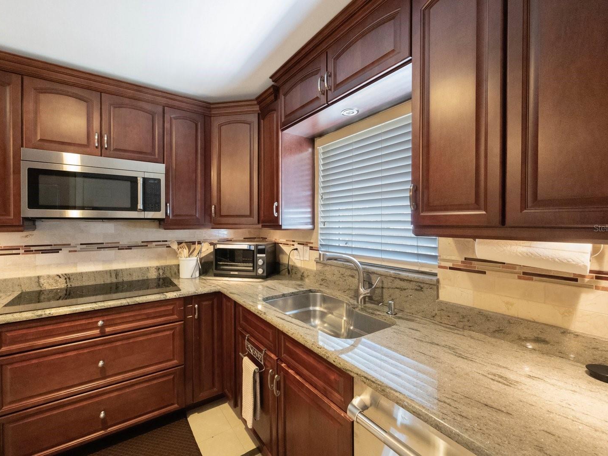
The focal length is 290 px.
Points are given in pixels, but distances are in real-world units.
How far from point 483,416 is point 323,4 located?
1650 millimetres

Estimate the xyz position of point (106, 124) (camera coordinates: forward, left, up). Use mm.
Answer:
(1894, 1358, 712)

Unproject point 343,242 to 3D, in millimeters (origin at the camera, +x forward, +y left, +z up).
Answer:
(2018, -273, -104)

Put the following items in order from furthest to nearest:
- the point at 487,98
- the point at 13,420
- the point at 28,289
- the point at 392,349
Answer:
the point at 28,289, the point at 13,420, the point at 392,349, the point at 487,98

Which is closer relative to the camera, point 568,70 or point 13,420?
point 568,70

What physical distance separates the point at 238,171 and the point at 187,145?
44 centimetres

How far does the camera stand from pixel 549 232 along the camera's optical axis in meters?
0.80

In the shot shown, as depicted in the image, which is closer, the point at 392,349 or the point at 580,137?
the point at 580,137

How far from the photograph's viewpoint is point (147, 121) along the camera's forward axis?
6.72ft

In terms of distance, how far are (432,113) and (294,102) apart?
3.25ft

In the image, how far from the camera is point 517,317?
113 cm

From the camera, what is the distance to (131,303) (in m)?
1.70

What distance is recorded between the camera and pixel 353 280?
5.98 ft

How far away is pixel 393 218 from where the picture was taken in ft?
5.54

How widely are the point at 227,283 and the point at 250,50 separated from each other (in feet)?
5.12

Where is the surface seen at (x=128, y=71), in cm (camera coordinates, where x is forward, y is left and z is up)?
(184, 117, 104)

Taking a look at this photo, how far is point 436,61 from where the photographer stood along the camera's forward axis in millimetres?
1035

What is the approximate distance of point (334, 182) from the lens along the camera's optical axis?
6.80 ft

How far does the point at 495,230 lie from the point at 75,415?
2.28 metres

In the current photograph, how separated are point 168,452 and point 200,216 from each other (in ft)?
5.11

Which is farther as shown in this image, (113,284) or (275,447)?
(113,284)

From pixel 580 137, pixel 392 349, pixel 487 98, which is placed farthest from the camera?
pixel 392 349

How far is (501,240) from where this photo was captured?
102 cm
